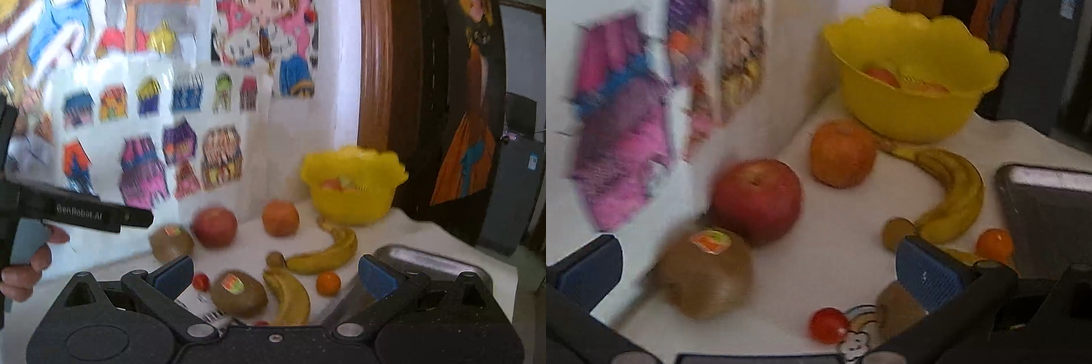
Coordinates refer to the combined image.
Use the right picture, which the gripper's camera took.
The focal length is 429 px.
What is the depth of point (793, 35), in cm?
42.6
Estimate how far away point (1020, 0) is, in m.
1.242
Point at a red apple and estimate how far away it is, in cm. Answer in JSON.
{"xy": [757, 201], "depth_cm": 30.3}
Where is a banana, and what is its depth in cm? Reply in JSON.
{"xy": [953, 196], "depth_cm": 35.4}
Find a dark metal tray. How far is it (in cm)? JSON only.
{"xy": [1085, 226], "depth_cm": 34.2}
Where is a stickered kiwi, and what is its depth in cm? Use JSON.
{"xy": [707, 272], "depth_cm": 24.6}
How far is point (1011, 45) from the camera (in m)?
1.331
